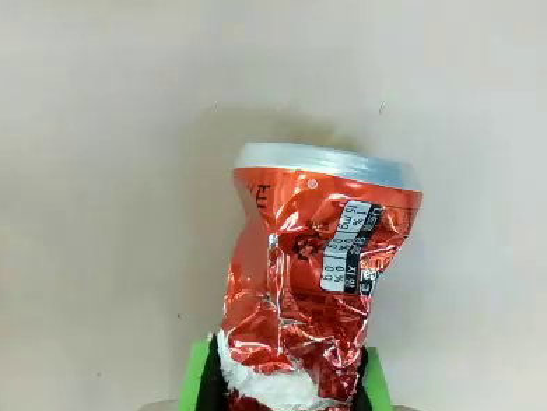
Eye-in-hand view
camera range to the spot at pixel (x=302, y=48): 0.147 metres
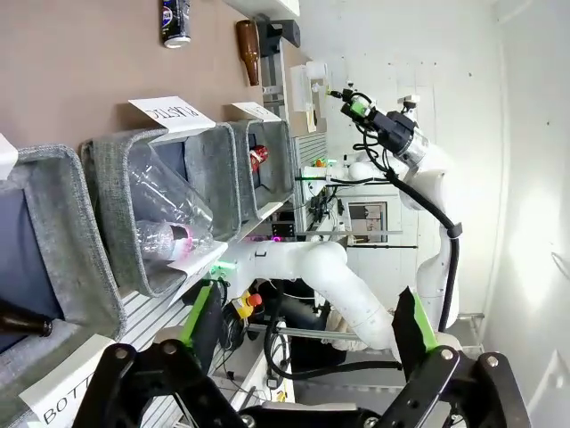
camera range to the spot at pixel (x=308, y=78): 2.014 metres
